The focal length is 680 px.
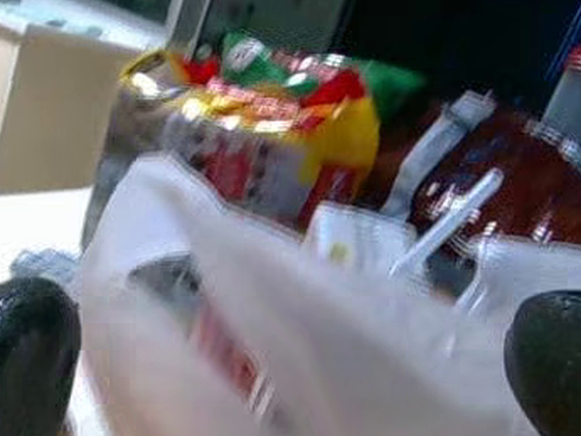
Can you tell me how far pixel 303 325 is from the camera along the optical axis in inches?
5.13

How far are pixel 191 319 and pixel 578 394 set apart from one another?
8.0cm

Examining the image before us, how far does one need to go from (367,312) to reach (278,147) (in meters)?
0.212

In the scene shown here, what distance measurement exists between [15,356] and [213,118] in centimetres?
28.6

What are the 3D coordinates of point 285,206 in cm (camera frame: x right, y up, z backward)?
(-0.3, 0.5, -33.6)

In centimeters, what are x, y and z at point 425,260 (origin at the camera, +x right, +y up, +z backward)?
(3.7, -1.2, -18.8)

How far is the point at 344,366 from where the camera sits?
12.6 centimetres

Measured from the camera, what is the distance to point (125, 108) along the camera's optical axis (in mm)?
388

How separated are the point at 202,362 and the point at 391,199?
22.9 centimetres

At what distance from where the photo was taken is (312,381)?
0.129 m

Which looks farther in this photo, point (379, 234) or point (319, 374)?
point (379, 234)

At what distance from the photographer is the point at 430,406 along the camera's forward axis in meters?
0.119

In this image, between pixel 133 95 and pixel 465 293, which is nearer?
pixel 465 293

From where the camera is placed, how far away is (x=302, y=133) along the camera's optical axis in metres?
0.334

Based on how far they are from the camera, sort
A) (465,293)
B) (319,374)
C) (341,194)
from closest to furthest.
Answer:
(319,374), (465,293), (341,194)

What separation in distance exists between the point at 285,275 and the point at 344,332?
1.6 cm

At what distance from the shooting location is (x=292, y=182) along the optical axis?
33.4 centimetres

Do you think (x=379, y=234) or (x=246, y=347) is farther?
(x=379, y=234)

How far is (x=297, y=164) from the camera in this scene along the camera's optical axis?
0.333m

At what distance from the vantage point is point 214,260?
13.7cm

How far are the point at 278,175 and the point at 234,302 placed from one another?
0.200 metres

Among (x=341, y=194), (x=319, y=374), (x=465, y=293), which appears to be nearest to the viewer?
(x=319, y=374)

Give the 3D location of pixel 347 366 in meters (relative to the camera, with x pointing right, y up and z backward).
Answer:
(0.010, -0.028, -0.126)
